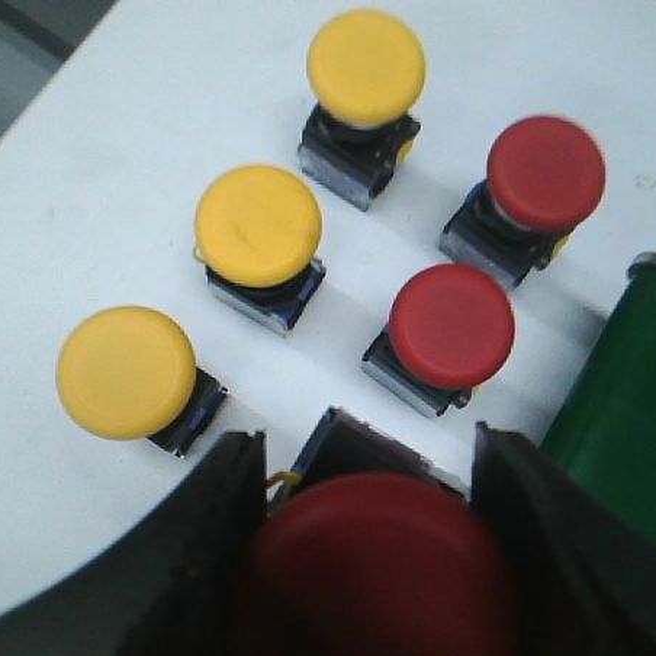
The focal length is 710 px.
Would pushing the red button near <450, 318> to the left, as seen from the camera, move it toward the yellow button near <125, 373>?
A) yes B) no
A)

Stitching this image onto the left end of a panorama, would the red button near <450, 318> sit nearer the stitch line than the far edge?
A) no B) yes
B)

